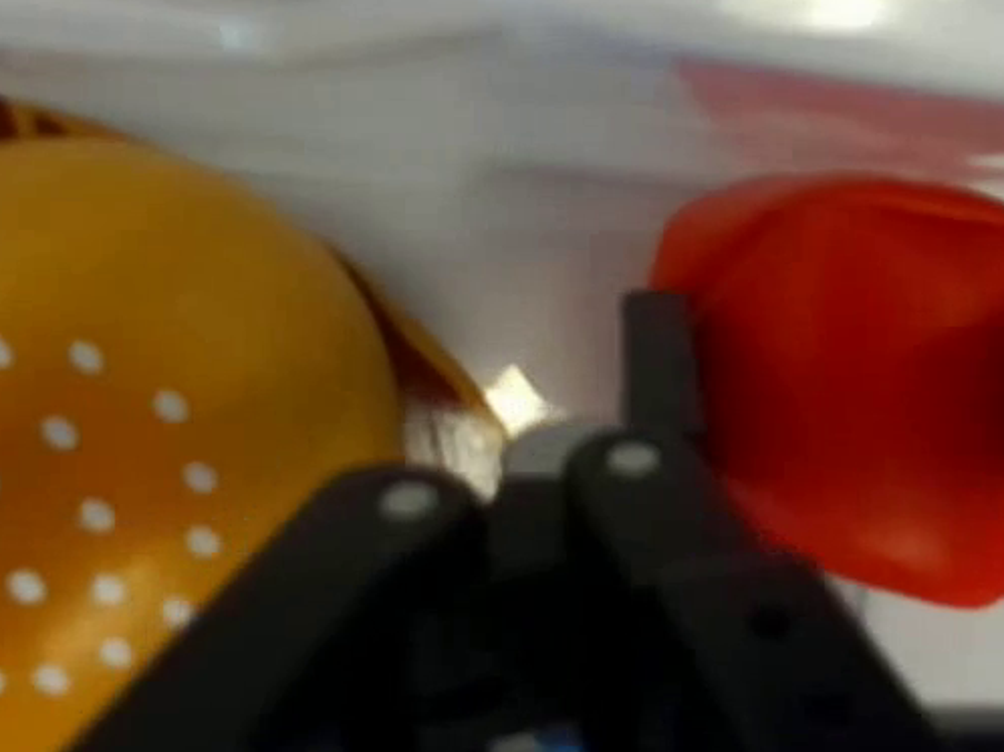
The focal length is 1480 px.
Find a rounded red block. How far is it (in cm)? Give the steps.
Position in the image: (880, 406)
Endpoints: (862, 176), (862, 585)
Apparent span = 585 - 176 = 409 px
Real span ~ 4.4 cm
Depth = focal length * real span / apparent span = 1480 * 4.4 / 409 = 15.9 cm
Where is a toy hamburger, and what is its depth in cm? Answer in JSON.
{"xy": [17, 456], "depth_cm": 14.0}
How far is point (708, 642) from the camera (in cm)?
9.4
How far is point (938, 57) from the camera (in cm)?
8.5
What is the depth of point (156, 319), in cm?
14.5
